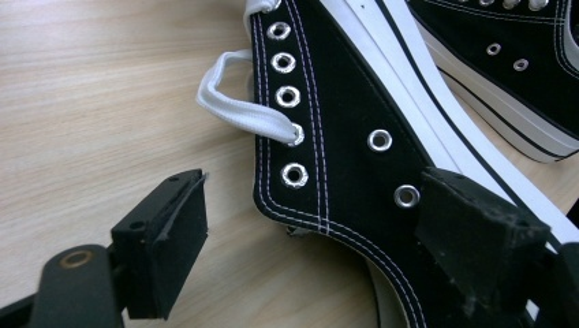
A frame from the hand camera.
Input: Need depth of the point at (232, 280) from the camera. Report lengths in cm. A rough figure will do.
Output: 12 cm.
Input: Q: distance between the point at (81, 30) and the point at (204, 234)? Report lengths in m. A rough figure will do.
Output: 0.15 m.
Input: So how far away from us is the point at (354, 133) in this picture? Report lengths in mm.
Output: 123 mm.
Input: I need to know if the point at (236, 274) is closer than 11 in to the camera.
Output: Yes.
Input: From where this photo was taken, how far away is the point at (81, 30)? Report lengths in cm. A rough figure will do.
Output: 16 cm.
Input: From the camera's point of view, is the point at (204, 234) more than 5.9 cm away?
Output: Yes.
